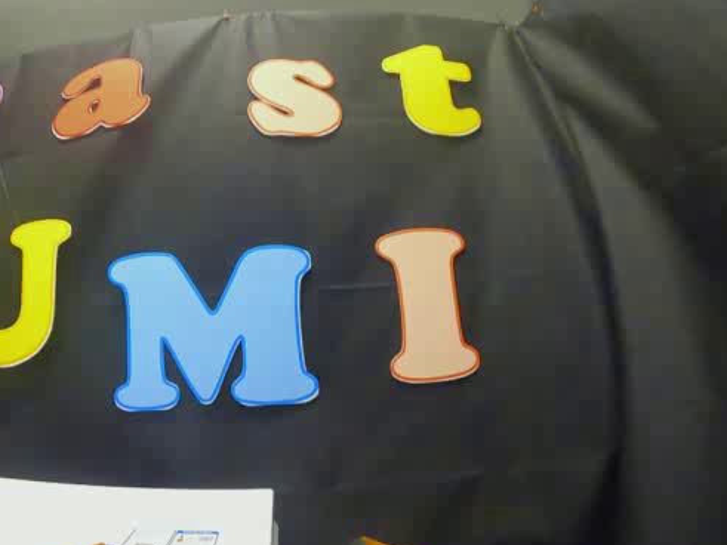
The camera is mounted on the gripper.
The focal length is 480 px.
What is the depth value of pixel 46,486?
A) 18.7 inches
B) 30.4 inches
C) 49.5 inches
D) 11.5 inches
A

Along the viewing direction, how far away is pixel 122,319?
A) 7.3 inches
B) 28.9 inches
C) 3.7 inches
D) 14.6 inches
B

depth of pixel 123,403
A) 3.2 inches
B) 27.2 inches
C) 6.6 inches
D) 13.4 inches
B

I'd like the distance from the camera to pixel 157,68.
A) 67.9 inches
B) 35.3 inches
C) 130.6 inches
B

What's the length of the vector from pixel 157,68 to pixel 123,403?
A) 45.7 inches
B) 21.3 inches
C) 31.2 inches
C

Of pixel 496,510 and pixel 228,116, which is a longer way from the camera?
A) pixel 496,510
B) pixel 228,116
B

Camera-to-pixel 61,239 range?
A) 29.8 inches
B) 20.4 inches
A

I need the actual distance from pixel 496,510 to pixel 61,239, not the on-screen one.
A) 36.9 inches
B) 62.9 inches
A

